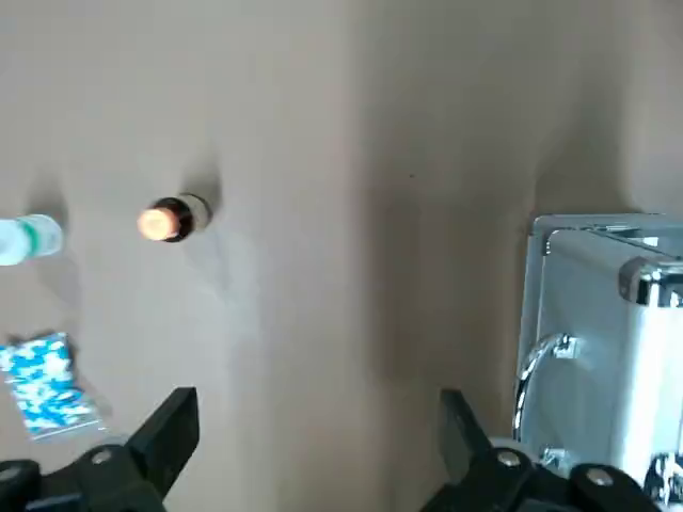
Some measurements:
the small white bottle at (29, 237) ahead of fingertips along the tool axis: 10.3 in
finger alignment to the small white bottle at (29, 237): 12.4 in to the left; 1.7 in up
